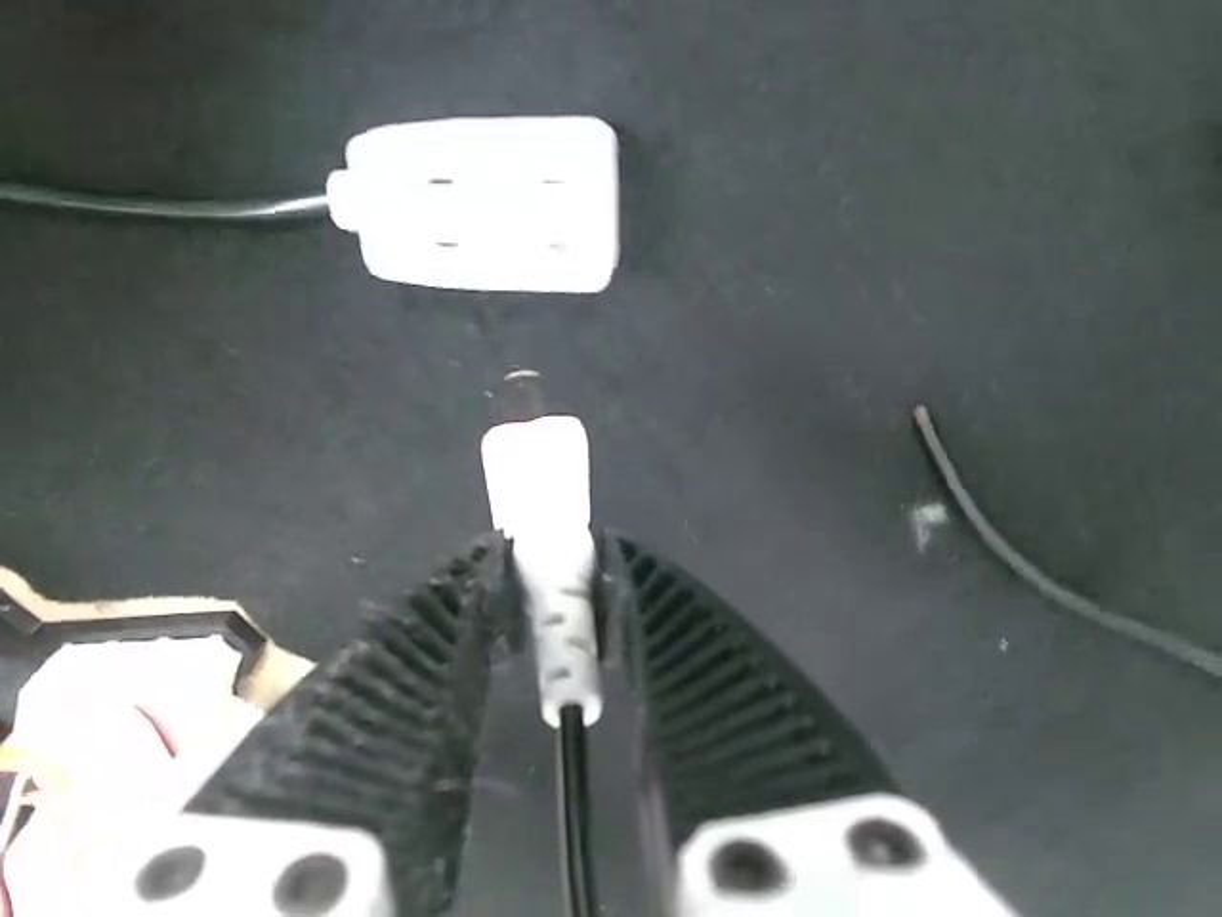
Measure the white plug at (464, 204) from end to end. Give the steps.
Physical span: about 6.0 cm
Endpoints: (329, 204), (617, 204)
Span in pixels = 617 - 329 = 288 px
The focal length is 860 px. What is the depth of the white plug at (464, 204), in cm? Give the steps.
Depth = focal length * physical span / span in pixels = 860 * 6.0 / 288 = 17.9 cm
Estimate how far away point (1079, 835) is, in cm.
26.5
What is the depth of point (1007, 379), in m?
0.197
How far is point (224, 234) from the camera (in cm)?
19.1
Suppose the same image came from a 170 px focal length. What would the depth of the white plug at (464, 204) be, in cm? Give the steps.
Depth = focal length * physical span / span in pixels = 170 * 6.0 / 288 = 3.5 cm
